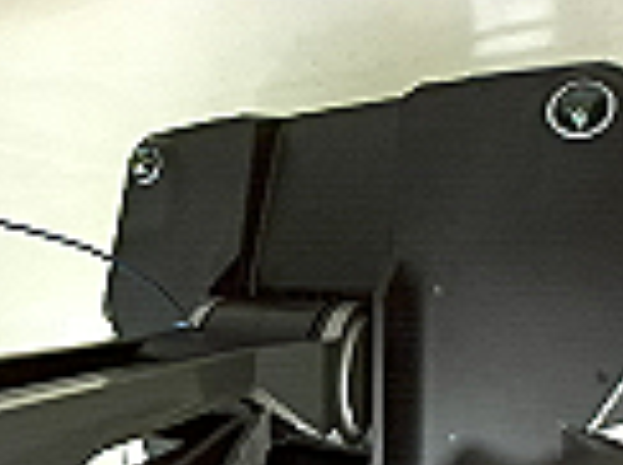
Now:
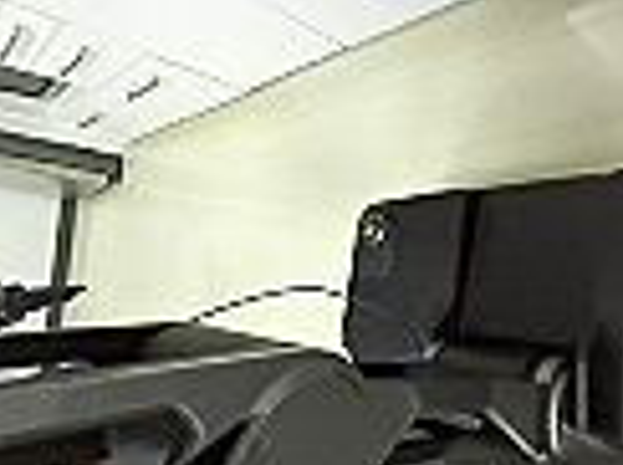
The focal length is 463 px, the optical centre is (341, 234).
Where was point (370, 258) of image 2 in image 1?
[141, 199]
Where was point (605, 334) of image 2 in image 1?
[404, 273]
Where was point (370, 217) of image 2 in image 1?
[144, 150]
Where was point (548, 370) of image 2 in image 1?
[339, 323]
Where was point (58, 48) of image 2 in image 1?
out of view
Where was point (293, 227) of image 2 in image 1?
[66, 183]
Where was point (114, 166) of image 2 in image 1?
out of view
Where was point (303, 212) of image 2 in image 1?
[79, 164]
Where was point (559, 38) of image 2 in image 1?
out of view
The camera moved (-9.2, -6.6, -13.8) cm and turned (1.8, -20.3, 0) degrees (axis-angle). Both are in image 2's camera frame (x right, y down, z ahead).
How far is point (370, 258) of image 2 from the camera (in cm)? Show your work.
In image 1: (141, 199)
Lens distortion: small
Corrected for the turn = (141, 199) rotated by (-1.8, 20.3, 0) degrees = (316, 216)
Disparity in x = 316 - 370 = -54 px
Pixels from centre = 316 - 341 = -25 px
Depth = (focal length × move right - pixels from centre × move ahead) / disparity = (463 × (-9.2) - (-25) × (-13.8)) / (-54) = (-4259.6 - 345) / (-54) = -4604.6 / (-54) = 85.3 cm
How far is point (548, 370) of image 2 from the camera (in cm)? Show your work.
In image 1: (339, 323)
Lens distortion: small
Corrected for the turn = (339, 323) rotated by (-1.8, 20.3, 0) degrees = (511, 345)
Disparity in x = 511 - 548 = -37 px
Pixels from centre = 511 - 341 = 170 px
Depth = (focal length × move right - pixels from centre × move ahead) / disparity = (463 × (-9.2) - 170 × (-13.8)) / (-37) = (-4259.6 - (-2346)) / (-37) = -1913.6 / (-37) = 51.7 cm
